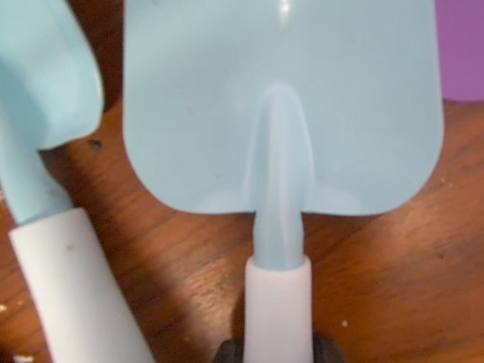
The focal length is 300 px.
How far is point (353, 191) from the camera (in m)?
0.080
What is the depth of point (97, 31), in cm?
8.1
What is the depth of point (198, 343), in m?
0.100
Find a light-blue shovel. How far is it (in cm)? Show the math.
Pixel: (282, 79)
Edges: (145, 185), (421, 185)
Span in the image = 421 - 145 = 276 px
Physical span ≈ 7.4 cm
Depth = focal length · physical span / span in the image = 300 · 7.4 / 276 = 8.0 cm
